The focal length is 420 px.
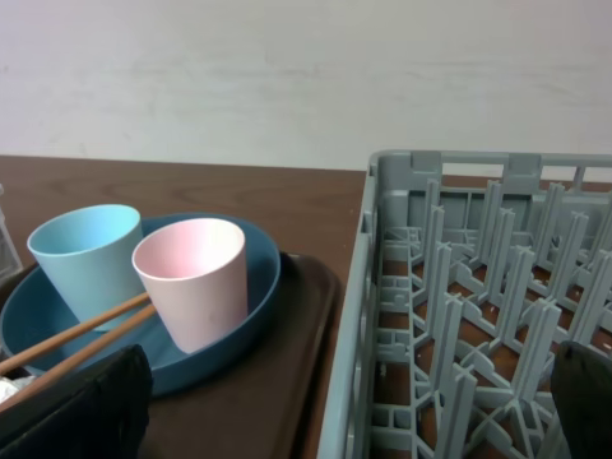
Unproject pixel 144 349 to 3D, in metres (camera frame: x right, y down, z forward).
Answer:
(-0.121, 0.092, 0.325)

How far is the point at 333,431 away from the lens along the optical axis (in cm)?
15.2

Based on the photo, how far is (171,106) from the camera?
24.38 inches

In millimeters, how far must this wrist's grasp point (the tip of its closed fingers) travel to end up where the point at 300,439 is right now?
186

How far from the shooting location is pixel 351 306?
207 millimetres

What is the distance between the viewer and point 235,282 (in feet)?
0.93

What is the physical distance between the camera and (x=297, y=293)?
1.207 ft

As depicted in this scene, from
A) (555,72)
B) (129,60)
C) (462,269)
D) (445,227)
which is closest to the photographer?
(462,269)

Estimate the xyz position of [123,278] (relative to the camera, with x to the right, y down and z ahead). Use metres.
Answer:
(-0.133, 0.036, 0.315)

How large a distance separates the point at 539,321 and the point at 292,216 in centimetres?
31.8

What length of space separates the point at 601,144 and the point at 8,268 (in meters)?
0.68

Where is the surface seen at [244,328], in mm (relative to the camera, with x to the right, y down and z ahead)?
(-41, 68, 288)

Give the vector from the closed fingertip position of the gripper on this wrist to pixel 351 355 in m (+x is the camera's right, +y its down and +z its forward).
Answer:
(0.012, 0.021, 0.087)

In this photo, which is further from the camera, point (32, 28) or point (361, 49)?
point (32, 28)

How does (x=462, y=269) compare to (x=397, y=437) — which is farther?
(x=462, y=269)

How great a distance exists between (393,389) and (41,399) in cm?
24.3

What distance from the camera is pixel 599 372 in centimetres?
7.5

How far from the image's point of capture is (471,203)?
393mm

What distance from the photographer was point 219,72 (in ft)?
1.88

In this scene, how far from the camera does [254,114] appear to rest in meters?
0.59

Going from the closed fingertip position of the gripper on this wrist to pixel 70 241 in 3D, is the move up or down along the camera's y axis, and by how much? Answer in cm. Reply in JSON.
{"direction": "up", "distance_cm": 2.5}

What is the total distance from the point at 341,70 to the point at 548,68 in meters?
0.25

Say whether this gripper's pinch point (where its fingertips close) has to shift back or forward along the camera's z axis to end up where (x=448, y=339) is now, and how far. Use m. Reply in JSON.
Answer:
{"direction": "forward", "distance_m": 0.153}

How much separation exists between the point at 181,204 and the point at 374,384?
0.36 meters

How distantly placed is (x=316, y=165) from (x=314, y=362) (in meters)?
0.36

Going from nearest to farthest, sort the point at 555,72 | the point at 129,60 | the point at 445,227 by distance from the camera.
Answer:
the point at 445,227, the point at 555,72, the point at 129,60

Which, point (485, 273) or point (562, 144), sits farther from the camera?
point (562, 144)
